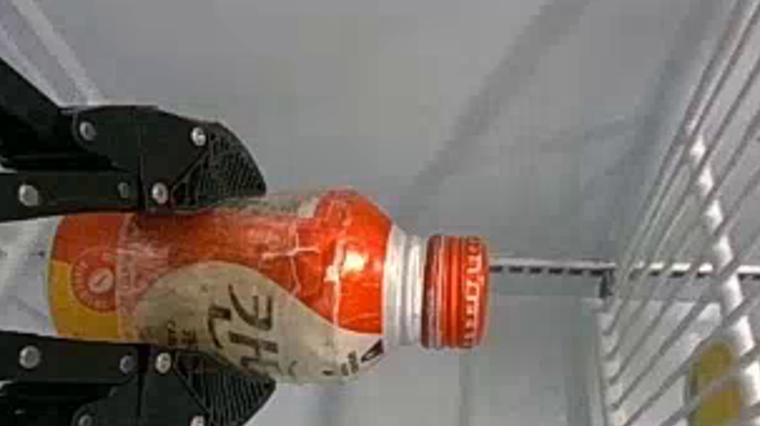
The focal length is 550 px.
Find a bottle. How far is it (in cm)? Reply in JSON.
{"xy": [282, 281], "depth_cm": 12.6}
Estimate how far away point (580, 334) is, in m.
0.398
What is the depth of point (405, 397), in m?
0.377
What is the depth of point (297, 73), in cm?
25.2
